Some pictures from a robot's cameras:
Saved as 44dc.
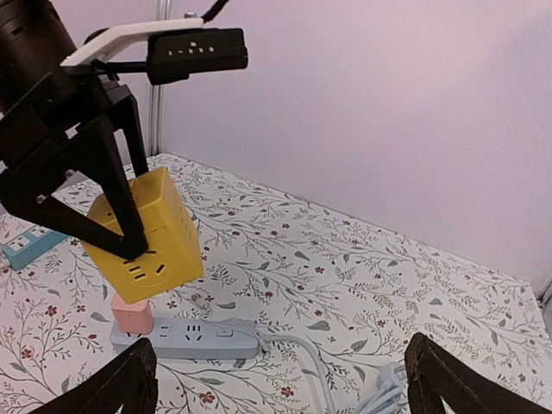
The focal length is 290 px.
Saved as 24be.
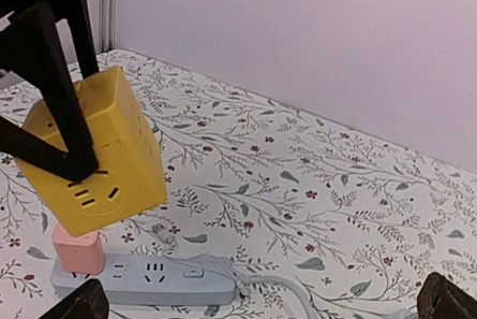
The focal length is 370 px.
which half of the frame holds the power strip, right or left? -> left
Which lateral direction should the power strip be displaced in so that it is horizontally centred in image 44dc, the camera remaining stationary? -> right
